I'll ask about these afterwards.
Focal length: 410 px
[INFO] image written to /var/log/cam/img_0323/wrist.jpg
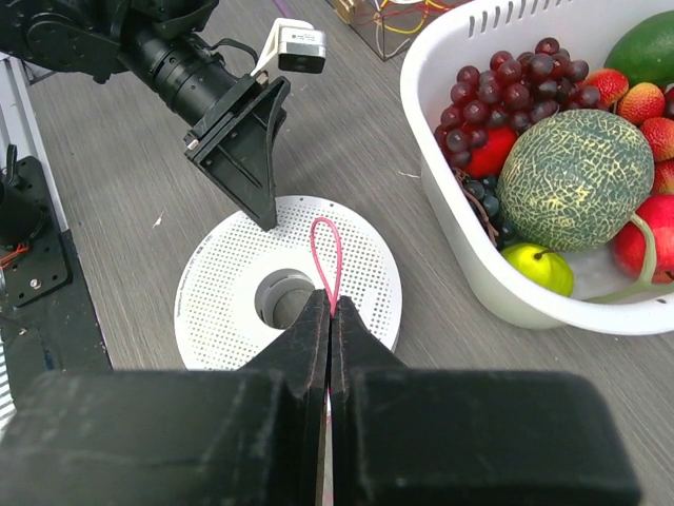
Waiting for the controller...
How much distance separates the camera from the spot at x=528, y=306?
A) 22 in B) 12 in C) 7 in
B)
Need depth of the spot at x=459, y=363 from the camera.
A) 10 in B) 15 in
B)
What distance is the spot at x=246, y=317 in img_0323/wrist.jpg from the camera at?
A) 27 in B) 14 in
B)
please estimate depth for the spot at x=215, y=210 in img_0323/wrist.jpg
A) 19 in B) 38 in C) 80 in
A)
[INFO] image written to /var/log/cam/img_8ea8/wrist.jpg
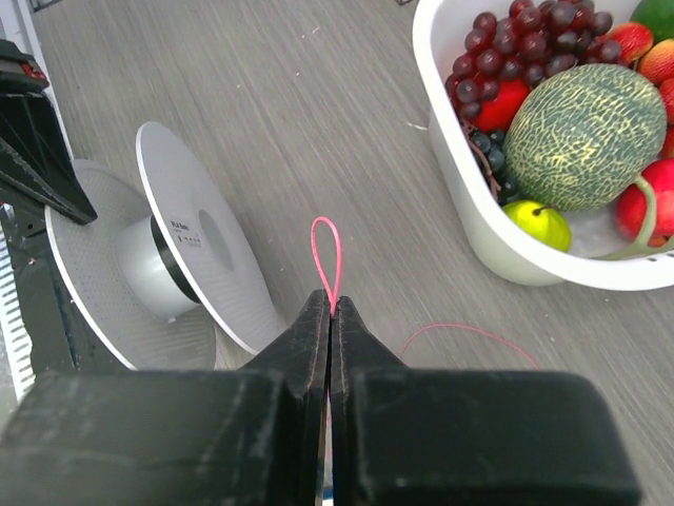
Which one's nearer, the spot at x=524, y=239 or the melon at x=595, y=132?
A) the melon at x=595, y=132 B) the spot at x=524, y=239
B)
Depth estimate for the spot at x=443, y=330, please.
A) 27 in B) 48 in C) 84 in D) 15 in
D)
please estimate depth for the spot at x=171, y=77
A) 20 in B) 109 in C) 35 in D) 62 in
A)
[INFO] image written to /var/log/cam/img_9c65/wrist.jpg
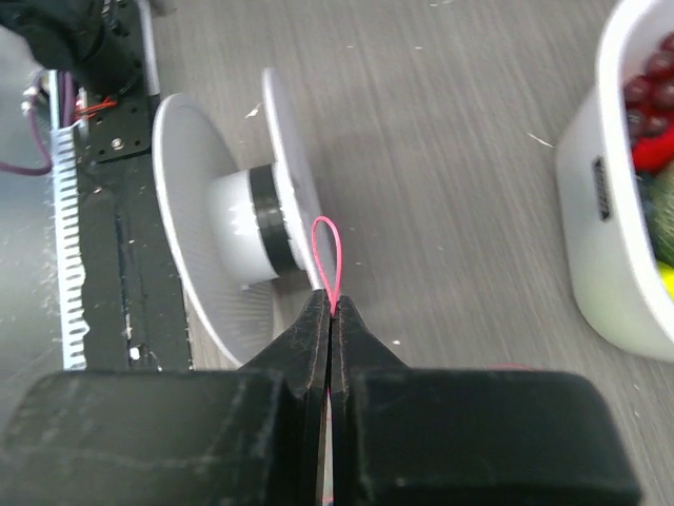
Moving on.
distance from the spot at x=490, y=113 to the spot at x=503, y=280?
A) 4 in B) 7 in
B)
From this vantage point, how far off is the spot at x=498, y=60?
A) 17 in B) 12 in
A)
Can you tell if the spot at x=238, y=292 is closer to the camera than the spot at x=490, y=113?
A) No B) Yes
B)
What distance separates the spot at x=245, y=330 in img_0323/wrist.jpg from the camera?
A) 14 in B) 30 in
A)
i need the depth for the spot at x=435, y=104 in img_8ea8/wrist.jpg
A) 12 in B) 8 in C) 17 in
A)
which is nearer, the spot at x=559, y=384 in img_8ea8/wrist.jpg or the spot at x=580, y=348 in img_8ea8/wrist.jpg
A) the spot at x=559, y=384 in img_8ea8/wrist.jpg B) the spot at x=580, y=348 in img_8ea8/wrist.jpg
A)
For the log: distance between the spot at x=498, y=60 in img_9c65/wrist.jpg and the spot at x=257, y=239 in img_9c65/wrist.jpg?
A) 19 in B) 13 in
B)
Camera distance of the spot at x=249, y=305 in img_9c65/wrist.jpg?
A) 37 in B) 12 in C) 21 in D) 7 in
B)
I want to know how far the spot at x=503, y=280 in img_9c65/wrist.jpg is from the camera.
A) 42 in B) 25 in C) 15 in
C)
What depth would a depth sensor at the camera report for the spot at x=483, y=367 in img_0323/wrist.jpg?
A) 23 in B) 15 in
B)
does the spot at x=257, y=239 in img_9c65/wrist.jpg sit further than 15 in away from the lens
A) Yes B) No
B)
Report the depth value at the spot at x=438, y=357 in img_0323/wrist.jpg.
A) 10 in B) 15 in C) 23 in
B)
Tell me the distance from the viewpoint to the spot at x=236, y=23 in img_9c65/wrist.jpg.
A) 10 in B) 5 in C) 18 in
C)
